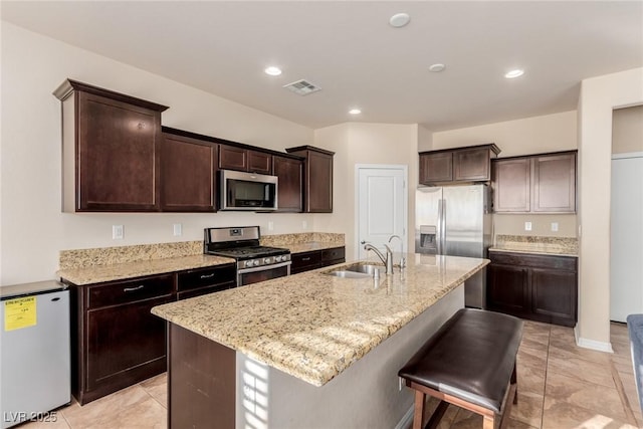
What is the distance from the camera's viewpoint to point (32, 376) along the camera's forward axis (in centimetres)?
209

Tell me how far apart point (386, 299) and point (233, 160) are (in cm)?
256

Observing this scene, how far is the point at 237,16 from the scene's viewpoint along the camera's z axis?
2223mm

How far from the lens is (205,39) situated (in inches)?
99.2

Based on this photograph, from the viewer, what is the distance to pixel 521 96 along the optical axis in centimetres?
371

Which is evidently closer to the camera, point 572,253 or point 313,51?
point 313,51

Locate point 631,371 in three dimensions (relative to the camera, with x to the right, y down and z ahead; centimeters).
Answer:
(270, 137, 274)

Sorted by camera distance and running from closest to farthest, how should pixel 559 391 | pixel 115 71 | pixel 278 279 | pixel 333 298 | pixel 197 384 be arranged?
pixel 197 384 → pixel 333 298 → pixel 278 279 → pixel 559 391 → pixel 115 71

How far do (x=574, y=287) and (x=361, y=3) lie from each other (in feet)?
12.9

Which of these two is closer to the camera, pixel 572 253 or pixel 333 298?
pixel 333 298

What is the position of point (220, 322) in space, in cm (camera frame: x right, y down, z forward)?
(-40, 43, 126)

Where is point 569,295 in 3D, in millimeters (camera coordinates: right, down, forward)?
(2959, 972, 3762)

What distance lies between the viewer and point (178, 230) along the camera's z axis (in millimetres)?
3334

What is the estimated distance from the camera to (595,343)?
3.19m

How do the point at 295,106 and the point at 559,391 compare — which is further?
the point at 295,106

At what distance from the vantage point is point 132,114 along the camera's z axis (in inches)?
103

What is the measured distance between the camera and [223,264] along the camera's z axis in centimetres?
302

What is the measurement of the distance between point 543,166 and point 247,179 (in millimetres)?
3795

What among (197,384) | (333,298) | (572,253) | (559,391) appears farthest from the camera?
(572,253)

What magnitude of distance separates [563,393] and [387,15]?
10.2 ft

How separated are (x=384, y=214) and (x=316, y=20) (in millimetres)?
3137

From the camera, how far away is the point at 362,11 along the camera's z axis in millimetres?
2162

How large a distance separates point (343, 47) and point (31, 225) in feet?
9.28
